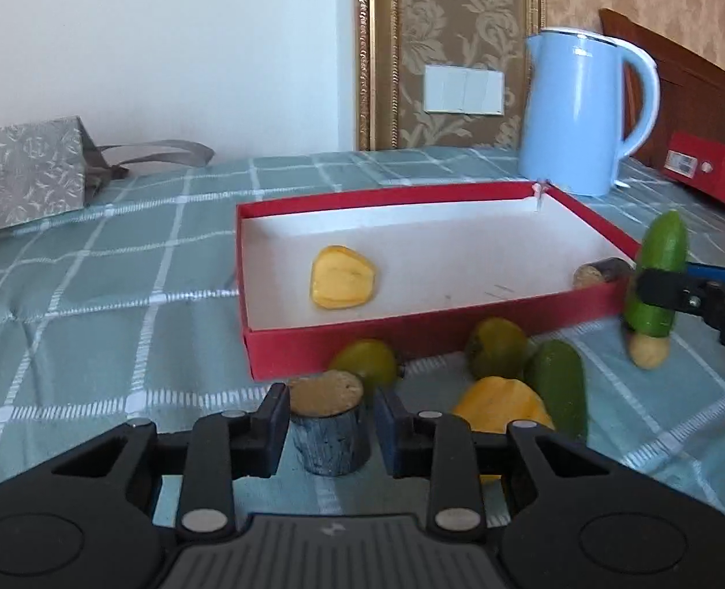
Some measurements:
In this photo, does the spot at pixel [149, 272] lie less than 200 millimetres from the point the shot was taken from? No
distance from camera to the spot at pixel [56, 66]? 566 millimetres
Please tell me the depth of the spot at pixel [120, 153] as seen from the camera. 541 millimetres
